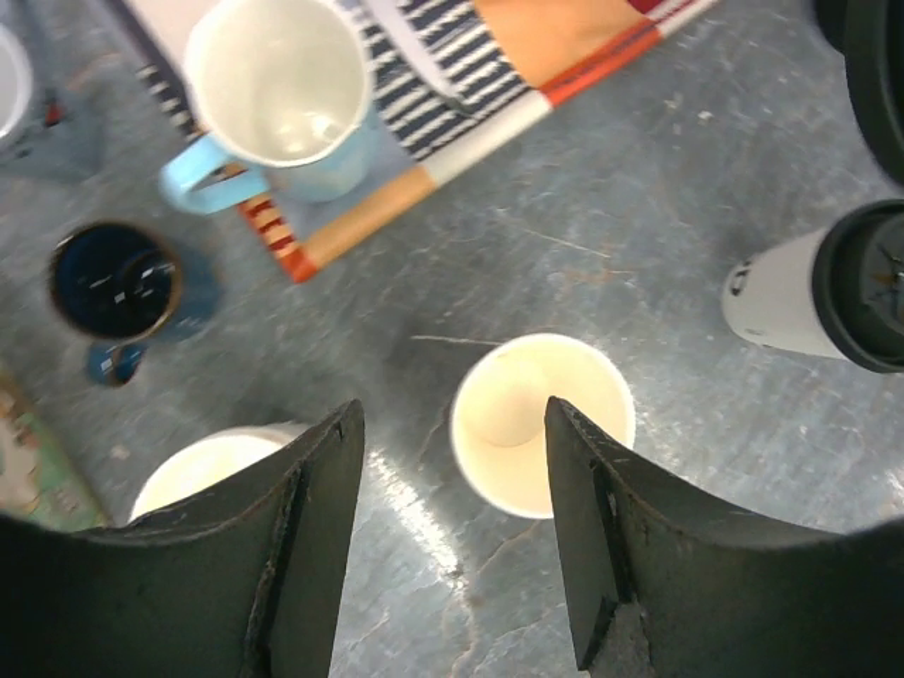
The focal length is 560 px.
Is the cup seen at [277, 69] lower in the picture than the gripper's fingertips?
No
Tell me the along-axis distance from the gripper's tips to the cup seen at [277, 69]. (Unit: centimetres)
21.3 centimetres
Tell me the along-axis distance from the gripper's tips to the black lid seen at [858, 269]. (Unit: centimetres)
11.3 centimetres
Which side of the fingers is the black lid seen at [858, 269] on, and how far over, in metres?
Right: 0.193 metres
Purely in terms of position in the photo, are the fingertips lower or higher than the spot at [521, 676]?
Higher
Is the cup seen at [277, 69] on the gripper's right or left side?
Left
